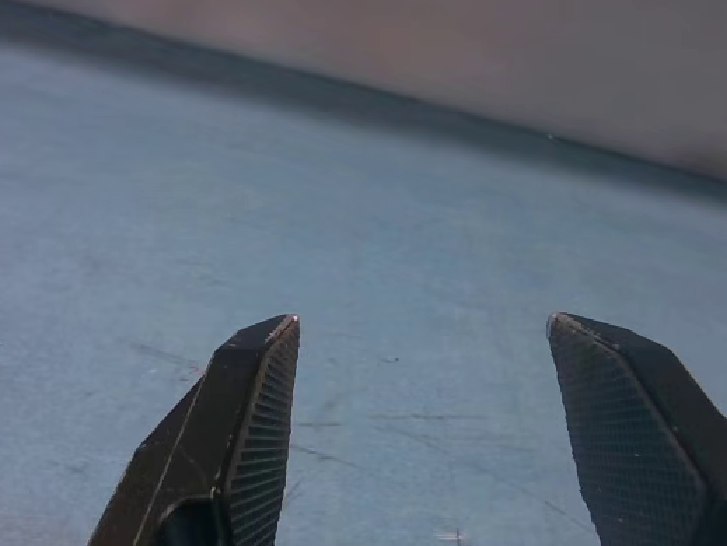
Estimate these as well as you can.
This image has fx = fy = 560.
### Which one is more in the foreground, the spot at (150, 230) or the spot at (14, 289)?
the spot at (14, 289)

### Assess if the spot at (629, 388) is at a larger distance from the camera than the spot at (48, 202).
no

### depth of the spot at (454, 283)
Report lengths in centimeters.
29.3cm

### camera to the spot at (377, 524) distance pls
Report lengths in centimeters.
17.2cm

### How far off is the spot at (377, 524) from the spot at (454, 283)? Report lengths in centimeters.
14.8cm

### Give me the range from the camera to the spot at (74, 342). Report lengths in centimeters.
20.3cm

